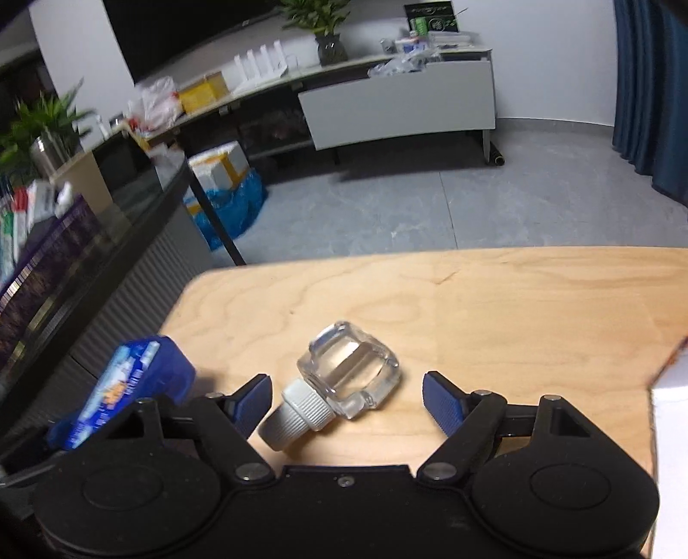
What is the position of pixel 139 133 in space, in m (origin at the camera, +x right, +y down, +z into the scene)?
(-0.899, -0.740, 1.026)

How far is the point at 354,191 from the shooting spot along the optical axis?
108.0cm

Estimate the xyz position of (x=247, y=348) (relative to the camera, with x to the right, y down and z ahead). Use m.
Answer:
(-0.068, 0.031, 0.211)

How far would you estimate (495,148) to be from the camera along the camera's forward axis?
1.03m

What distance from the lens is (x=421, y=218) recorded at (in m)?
0.89

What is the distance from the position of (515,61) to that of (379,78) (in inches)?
29.85

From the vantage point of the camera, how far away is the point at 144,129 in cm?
101.5

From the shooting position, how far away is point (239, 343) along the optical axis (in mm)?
216

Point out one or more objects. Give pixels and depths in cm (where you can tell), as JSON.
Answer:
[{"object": "clear glass bottle", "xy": [348, 374]}, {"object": "grey ribbed cap", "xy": [297, 413], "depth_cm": 13.6}]

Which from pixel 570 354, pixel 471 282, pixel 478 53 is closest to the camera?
pixel 570 354

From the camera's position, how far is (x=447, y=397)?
0.343 ft

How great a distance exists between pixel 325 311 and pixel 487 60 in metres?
0.97

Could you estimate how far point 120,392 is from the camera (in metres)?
0.13

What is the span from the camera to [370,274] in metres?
0.23

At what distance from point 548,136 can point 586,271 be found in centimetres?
142.8

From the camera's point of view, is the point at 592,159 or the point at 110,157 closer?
the point at 110,157

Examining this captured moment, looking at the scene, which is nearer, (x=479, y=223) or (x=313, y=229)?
(x=479, y=223)

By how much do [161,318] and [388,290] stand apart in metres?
0.35
